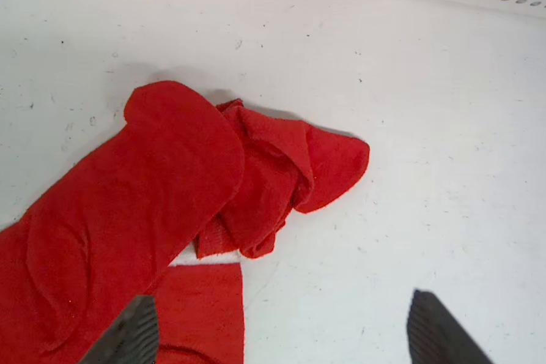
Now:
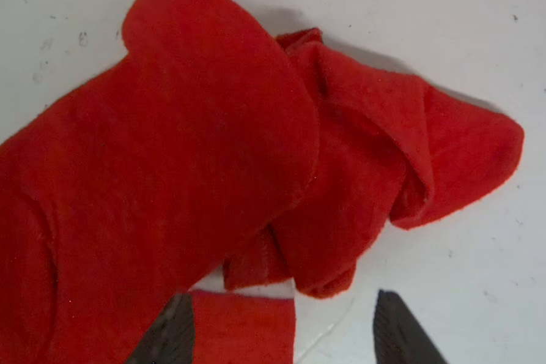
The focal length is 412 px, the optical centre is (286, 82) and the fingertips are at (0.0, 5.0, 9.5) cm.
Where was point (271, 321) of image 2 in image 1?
[227, 279]
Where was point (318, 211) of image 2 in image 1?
[249, 203]
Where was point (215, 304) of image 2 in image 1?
[190, 273]
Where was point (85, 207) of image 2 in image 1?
[105, 222]
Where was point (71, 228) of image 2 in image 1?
[97, 236]
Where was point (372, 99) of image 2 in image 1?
[275, 136]
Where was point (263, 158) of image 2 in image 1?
[213, 174]
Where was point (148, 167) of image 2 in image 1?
[144, 190]
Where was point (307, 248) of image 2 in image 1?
[244, 228]
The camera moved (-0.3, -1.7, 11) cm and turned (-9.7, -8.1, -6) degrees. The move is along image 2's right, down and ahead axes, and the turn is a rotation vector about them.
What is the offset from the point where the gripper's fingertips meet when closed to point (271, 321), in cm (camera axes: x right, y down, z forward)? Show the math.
Same point in image 1: (227, 279)
Lens distortion: small
Corrected for the turn = (227, 279) rotated by (9.7, 8.1, 6) degrees = (272, 194)
Shift in y = 194 − 321 = -127 px
Pixels from centre = 194 − 82 = 112 px
Depth = (focal length × move down − pixels from centre × move ahead) ÷ shift = (412 × (-1.7) − 112 × 11) ÷ (-127) = (-700.4 − 1232) ÷ (-127) = -1932.4 ÷ (-127) = 15.2 cm
Right of the camera ≈ -0.5 cm
Down from the camera ≈ 8.3 cm
From the fingertips = (right, down, depth) − fingertips = (-0.5, 8.3, 15.2) − (0.0, 5.0, 9.5) = (-0.5, 3.3, 5.7) cm
Between the fingers? no
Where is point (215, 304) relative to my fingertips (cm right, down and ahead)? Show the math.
Same point in image 1: (190, 273)
Lens distortion: small
Corrected for the turn = (190, 273) rotated by (9.7, 8.1, 6) degrees = (239, 183)
Shift in y = 183 − 304 = -121 px
Pixels from centre = 183 − 82 = 101 px
Depth = (focal length × move down − pixels from centre × move ahead) ÷ shift = (412 × (-1.7) − 101 × 11) ÷ (-121) = (-700.4 − 1111) ÷ (-121) = -1811.4 ÷ (-121) = 15.0 cm
Right of the camera ≈ -2.6 cm
Down from the camera ≈ 7.6 cm
From the fingertips = (right, down, depth) − fingertips = (-2.6, 7.6, 15.0) − (0.0, 5.0, 9.5) = (-2.6, 2.6, 5.5) cm
Between the fingers? no
